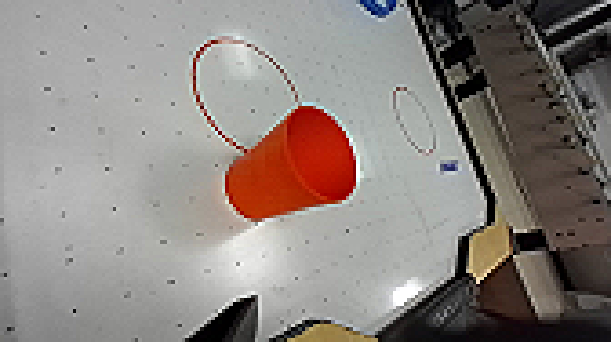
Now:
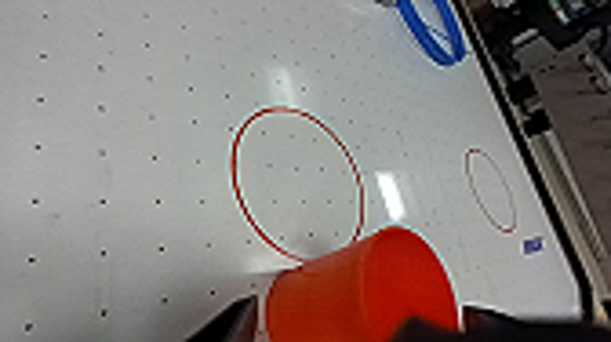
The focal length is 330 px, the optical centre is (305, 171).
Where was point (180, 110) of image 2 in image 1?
[146, 34]
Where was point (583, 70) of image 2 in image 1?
[514, 29]
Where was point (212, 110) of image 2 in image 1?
[173, 36]
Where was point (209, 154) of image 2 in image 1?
[173, 69]
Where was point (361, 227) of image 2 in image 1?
hidden
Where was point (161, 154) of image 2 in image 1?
[137, 66]
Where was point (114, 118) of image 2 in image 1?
[96, 35]
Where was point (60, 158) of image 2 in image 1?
[59, 61]
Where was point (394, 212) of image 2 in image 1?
hidden
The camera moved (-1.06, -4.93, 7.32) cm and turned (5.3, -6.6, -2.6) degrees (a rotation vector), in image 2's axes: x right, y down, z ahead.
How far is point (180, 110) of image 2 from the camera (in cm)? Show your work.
Same point in image 1: (146, 34)
Lens distortion: small
Without the rotation = (146, 34) rotated by (-5.3, 6.6, 2.6) degrees = (200, 68)
Shift in y = 68 - 110 = -42 px
Pixels from centre = 68 - 171 = -103 px
Depth = (focal length · move down - pixels from centre · move ahead) / shift = (330 · (-4.93) - (-103) · 7.32) / (-42) = (-1626.9 - (-753.96)) / (-42) = -872.94 / (-42) = 20.8 cm
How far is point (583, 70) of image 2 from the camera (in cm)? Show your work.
Same point in image 1: (514, 29)
Lens distortion: small
Without the rotation = (514, 29) rotated by (-5.3, 6.6, 2.6) degrees = (569, 64)
Shift in x = 569 - 583 = -14 px
Pixels from centre = 569 - 305 = 264 px
Depth = (focal length · move right - pixels from centre · move ahead) / shift = (330 · (-1.06) - 264 · 7.32) / (-14) = (-349.8 - 1932.48) / (-14) = -2282.28 / (-14) = 163.0 cm
